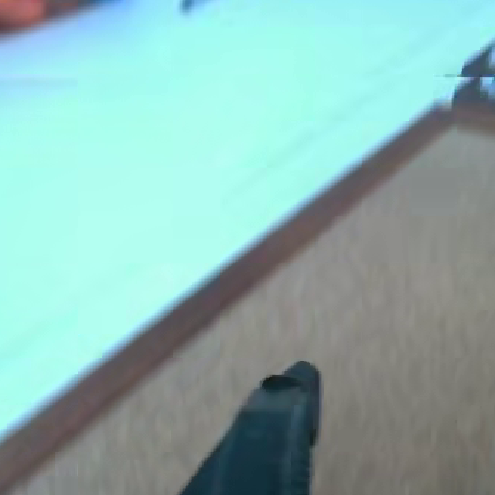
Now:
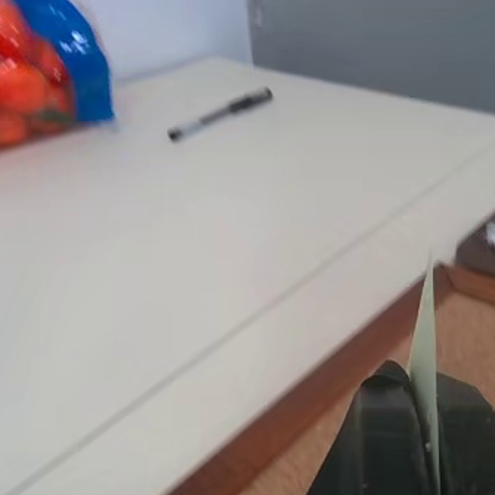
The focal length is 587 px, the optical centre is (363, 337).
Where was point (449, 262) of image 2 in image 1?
[451, 101]
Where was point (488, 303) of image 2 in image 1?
[483, 127]
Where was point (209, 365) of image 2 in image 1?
[239, 187]
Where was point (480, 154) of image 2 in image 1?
[484, 9]
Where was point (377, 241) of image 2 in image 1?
[384, 87]
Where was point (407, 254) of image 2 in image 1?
[411, 97]
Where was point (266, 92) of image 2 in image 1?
out of view
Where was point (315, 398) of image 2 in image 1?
[332, 199]
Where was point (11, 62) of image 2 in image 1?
out of view
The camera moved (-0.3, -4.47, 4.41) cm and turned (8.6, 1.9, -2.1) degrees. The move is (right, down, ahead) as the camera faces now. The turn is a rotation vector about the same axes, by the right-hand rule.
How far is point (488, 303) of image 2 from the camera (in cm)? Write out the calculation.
Same point in image 1: (483, 127)
Lens distortion: small
With the camera's turn undone = (483, 127) rotated by (-8.6, -1.9, 2.1) degrees = (464, 227)
Disparity in y = 227 - 303 = -76 px
Pixels from centre = 227 - 337 = -110 px
Depth = (focal length * move down - pixels from centre * move ahead) / disparity = (587 * (-4.47) - (-110) * 4.41) / (-76) = (-2623.89 - (-485.1)) / (-76) = -2138.79 / (-76) = 28.1 cm
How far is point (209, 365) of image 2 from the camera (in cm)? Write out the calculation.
Same point in image 1: (239, 187)
Lens distortion: small
With the camera's turn undone = (239, 187) rotated by (-8.6, -1.9, 2.1) degrees = (226, 273)
Disparity in y = 273 - 365 = -92 px
Pixels from centre = 273 - 337 = -64 px
Depth = (focal length * move down - pixels from centre * move ahead) / disparity = (587 * (-4.47) - (-64) * 4.41) / (-92) = (-2623.89 - (-282.24)) / (-92) = -2341.65 / (-92) = 25.5 cm
